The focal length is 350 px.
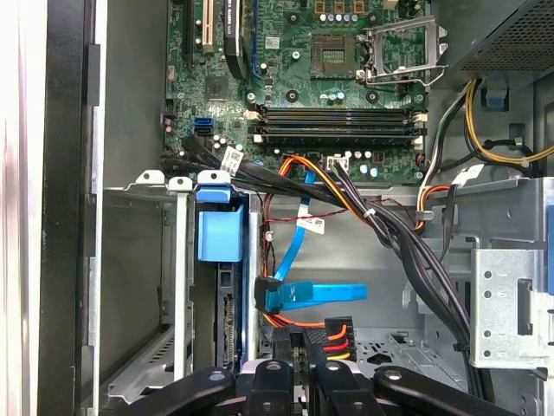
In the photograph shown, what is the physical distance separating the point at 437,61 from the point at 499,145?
105mm

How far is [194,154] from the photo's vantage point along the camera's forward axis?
27.5 centimetres

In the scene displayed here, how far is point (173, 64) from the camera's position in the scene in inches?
12.90

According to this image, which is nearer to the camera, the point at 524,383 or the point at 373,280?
the point at 524,383

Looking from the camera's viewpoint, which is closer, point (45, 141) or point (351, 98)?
point (45, 141)

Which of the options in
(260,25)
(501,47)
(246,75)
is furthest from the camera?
(260,25)

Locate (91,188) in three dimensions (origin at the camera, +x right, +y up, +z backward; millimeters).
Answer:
(-93, 12, -173)

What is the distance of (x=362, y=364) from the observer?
0.276 m

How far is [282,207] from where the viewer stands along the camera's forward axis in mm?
334

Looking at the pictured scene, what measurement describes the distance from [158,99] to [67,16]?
0.467ft

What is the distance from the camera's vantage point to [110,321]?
0.724 ft

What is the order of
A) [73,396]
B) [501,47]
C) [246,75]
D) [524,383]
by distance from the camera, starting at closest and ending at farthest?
[73,396] → [524,383] → [501,47] → [246,75]

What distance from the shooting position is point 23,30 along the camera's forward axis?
350mm

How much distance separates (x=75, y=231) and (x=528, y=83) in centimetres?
39.1

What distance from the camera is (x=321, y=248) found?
33.9cm

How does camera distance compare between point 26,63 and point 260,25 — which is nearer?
point 260,25

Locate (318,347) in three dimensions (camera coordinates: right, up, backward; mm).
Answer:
(18, -56, -140)

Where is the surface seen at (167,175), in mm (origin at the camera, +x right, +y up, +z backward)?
(-101, 34, -324)

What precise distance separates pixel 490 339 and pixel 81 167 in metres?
0.224

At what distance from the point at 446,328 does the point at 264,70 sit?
27.8 cm

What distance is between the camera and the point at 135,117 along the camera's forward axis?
0.254 m

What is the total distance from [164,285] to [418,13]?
357 mm

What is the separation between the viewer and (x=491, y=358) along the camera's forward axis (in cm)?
17.4
